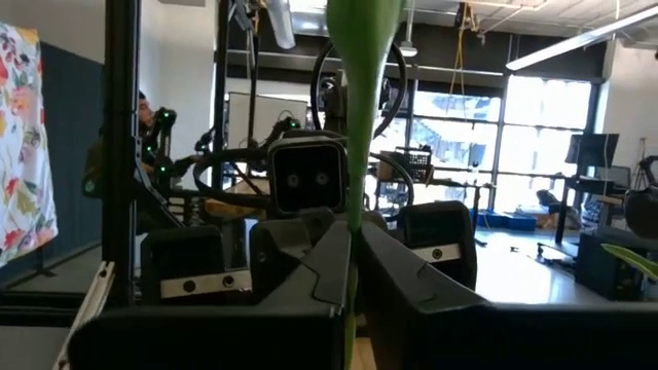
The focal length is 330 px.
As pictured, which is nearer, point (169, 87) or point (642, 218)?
point (642, 218)

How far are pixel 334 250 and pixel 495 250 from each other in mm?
4445

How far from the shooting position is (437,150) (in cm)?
464.8

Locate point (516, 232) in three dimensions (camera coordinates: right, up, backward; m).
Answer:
(2.592, -0.700, -4.553)

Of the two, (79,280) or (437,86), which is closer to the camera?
(79,280)

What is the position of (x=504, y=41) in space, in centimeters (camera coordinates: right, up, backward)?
(235.0, 185.8, -440.5)

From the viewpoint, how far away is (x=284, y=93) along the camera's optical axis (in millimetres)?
4531

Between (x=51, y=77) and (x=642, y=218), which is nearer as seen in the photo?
(x=642, y=218)

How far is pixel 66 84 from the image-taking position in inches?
110.39

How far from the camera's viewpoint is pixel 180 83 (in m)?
4.147

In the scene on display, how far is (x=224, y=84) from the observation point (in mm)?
1675

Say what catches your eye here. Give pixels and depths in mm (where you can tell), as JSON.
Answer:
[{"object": "person", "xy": [144, 113]}, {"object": "thin green flower stem", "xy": [354, 195], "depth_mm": 99}]

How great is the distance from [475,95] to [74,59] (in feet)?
14.852

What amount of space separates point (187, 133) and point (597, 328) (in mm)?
4581

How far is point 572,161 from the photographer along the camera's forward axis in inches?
137.28

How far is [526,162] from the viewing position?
451.5 cm

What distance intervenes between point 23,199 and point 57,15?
1685 millimetres

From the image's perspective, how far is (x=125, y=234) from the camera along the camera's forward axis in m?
0.493
